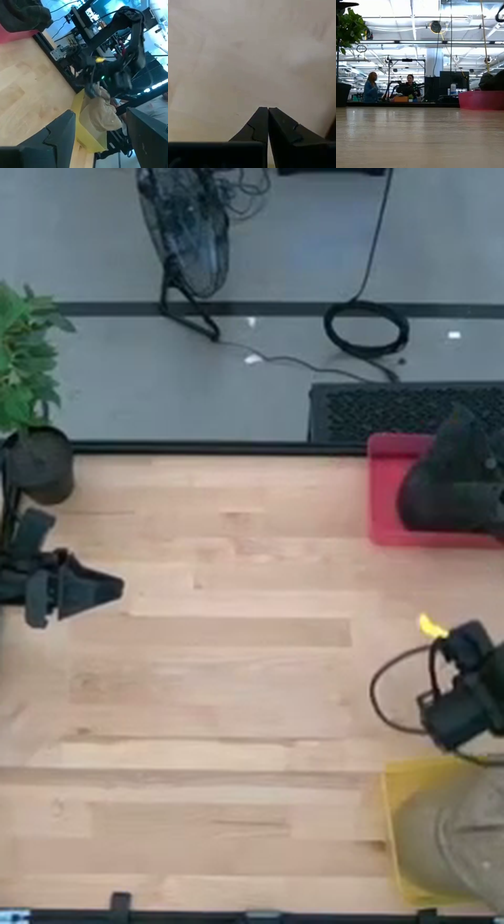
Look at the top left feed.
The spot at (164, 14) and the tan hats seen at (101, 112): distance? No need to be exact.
5.18 m.
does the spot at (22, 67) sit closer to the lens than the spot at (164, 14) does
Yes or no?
Yes.
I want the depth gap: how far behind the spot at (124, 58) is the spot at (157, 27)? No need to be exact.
4.35 m.
